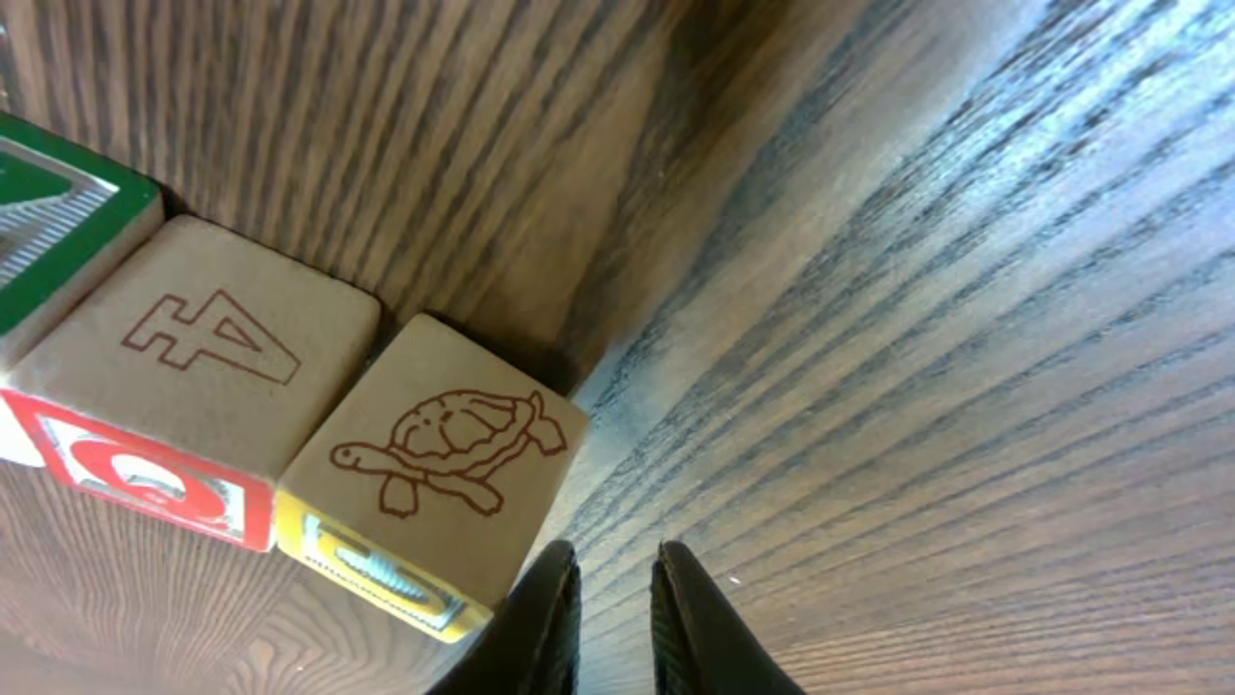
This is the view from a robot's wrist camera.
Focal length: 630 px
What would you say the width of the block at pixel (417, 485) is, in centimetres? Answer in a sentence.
The width across the block at pixel (417, 485) works out to 3 centimeters.
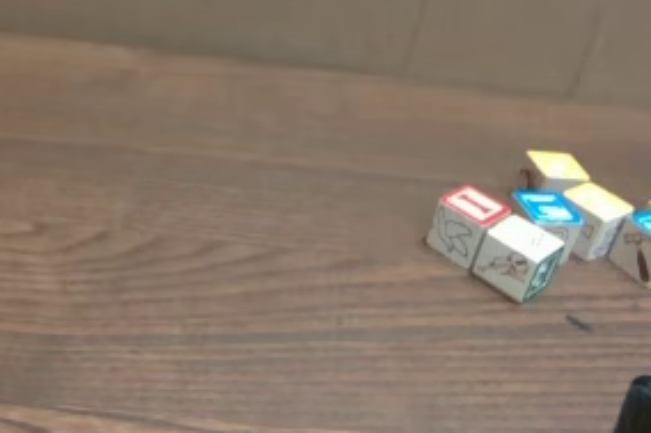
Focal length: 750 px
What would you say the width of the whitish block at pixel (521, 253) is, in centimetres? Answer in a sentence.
The width across the whitish block at pixel (521, 253) works out to 4 centimeters.
